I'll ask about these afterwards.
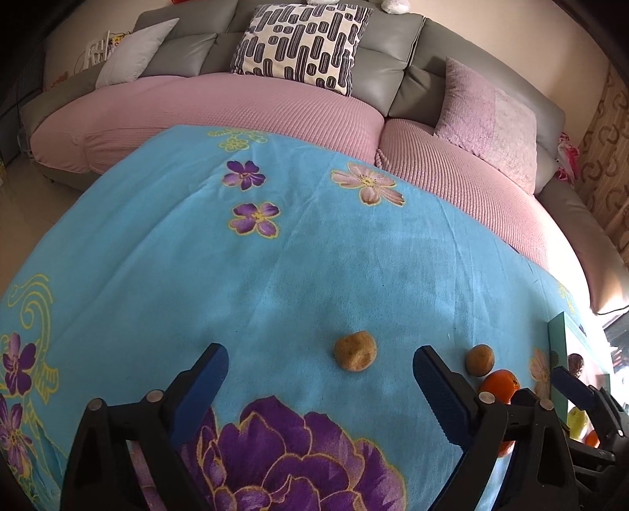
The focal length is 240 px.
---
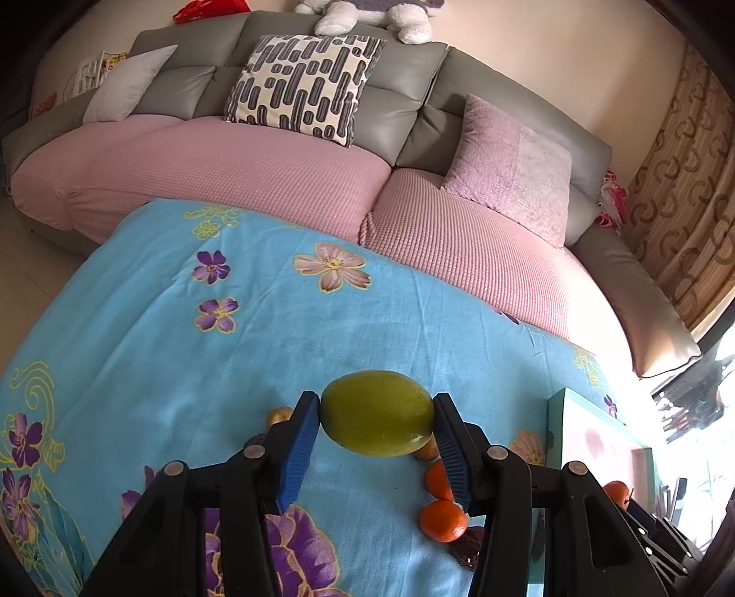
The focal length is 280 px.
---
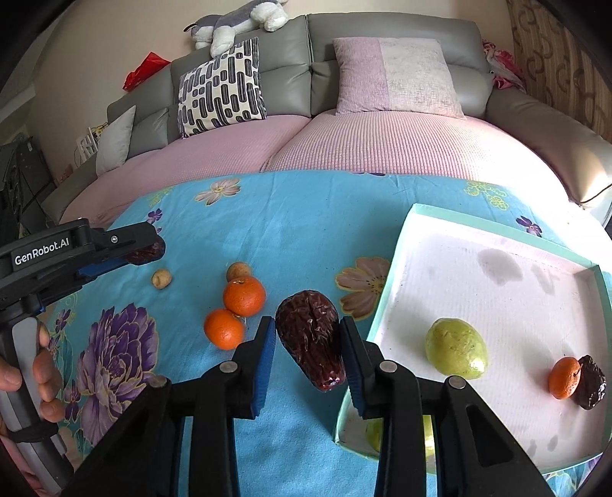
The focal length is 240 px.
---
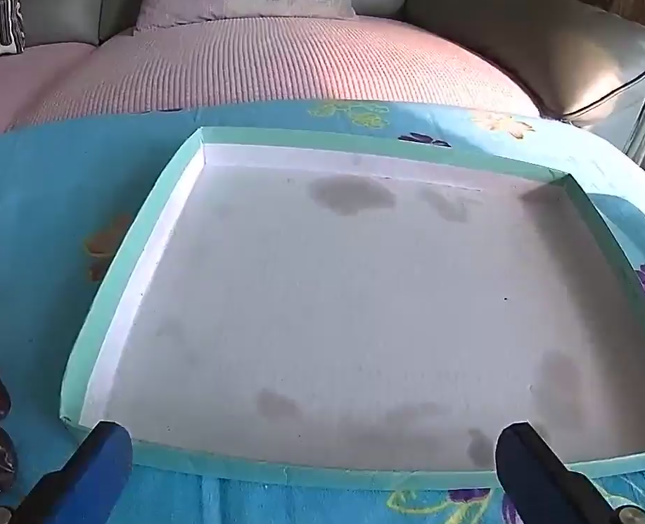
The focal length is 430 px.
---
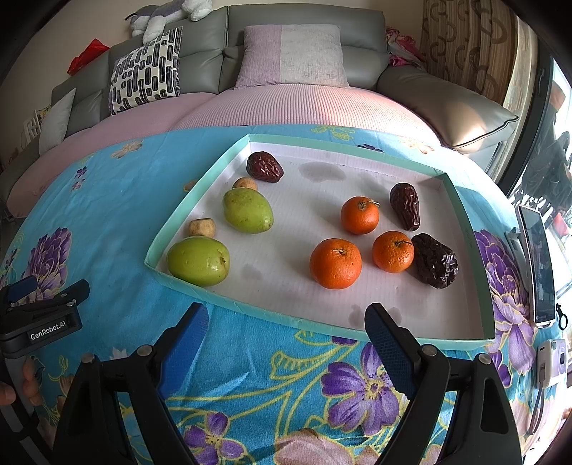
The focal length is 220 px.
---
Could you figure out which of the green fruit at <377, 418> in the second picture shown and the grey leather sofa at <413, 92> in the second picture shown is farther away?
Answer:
Looks like the grey leather sofa.
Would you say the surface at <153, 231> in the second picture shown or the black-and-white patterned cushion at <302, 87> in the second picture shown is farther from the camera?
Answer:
The black-and-white patterned cushion at <302, 87> in the second picture shown.
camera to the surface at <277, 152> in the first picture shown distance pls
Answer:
Estimated at 245 mm.
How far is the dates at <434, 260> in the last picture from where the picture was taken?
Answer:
Maybe 150 mm.
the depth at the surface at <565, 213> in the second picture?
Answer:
I'd say 638 mm.
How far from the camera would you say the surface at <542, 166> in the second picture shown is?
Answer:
The camera is 602 mm from the surface at <542, 166> in the second picture shown.
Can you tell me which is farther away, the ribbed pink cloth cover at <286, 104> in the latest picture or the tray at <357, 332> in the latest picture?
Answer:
Probably the ribbed pink cloth cover.
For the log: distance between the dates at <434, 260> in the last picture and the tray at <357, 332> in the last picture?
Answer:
Somewhere around 92 mm.
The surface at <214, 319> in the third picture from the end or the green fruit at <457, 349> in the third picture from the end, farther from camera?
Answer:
The farther one is the surface at <214, 319> in the third picture from the end.
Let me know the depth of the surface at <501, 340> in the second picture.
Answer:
336 mm.
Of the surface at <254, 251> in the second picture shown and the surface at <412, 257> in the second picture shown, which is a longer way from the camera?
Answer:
The surface at <412, 257> in the second picture shown, I'd say.
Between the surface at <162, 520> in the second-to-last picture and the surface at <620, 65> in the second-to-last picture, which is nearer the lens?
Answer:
The surface at <162, 520> in the second-to-last picture is the nearer one.
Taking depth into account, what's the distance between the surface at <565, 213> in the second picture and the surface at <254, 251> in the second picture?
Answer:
Somewhere around 817 mm.
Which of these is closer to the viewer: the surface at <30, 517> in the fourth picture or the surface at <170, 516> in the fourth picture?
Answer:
The surface at <30, 517> in the fourth picture.
